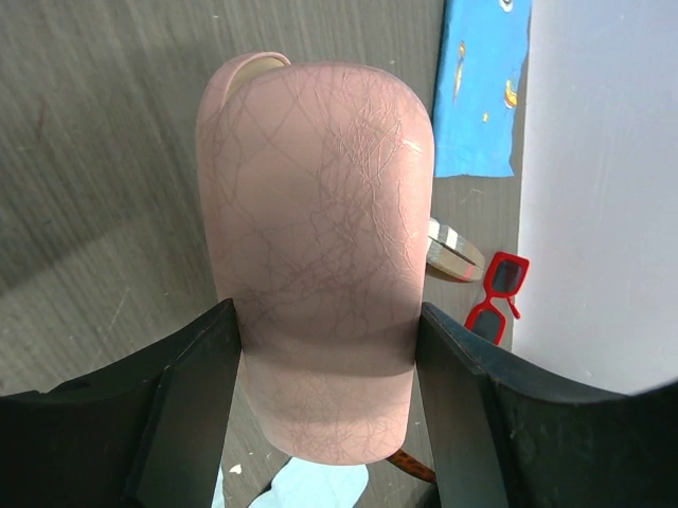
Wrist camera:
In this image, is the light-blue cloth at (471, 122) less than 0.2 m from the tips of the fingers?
No.
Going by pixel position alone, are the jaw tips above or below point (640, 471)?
Above.
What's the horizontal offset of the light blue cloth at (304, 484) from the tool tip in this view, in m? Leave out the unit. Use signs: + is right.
-0.021
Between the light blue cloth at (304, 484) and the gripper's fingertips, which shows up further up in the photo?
The gripper's fingertips.
